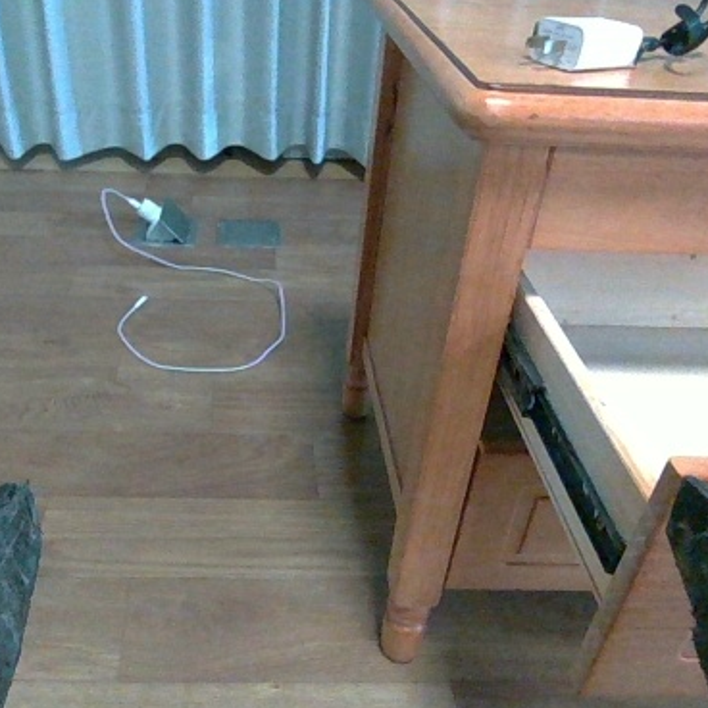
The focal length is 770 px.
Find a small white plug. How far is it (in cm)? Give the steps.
Location: (572, 43)
Edge pixels: (526, 44), (641, 44)
Apparent size = 641 - 526 = 115 px
Real size: about 6.3 cm
Distance = focal length * real size / apparent size = 770 * 6.3 / 115 = 42.2 cm
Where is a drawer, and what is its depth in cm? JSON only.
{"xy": [633, 370], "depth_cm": 53.5}
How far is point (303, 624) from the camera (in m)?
0.719
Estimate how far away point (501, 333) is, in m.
0.470
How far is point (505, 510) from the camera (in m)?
0.564
